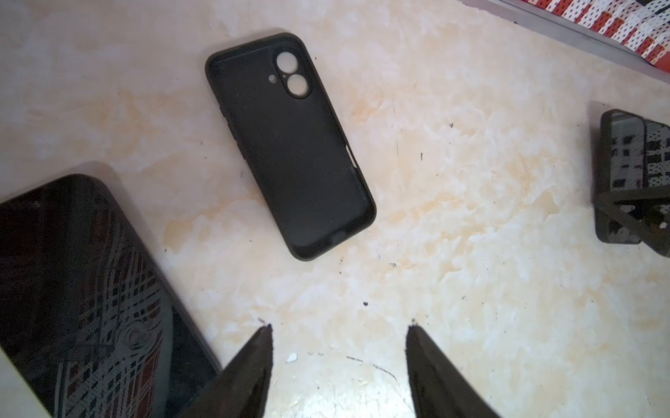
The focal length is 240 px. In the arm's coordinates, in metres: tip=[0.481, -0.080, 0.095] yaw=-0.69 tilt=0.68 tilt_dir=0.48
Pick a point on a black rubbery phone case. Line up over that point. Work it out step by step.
Black rubbery phone case: pixel (287, 131)
Spot straight below the gripper: (303, 298)
Error right in the image ≈ -0.015 m
Error up in the image ≈ 0.116 m
Image right, in the arm's axes = (cos(yaw), sin(yaw)) = (cos(-0.69), sin(-0.69)) = (0.771, -0.637)
Image up, in the arm's axes = (-sin(yaw), cos(yaw)) = (0.637, 0.771)
Move = error right × image right + error up × image up = -0.015 × (0.771, -0.637) + 0.116 × (0.637, 0.771) = (0.062, 0.099) m
Goal = tip + move = (0.481, -0.080) + (0.062, 0.099) = (0.543, 0.019) m
Distance to move = √(0.062² + 0.099²) = 0.117 m
Already lined up (within 0.02 m)? 0.117 ≥ 0.02, so no
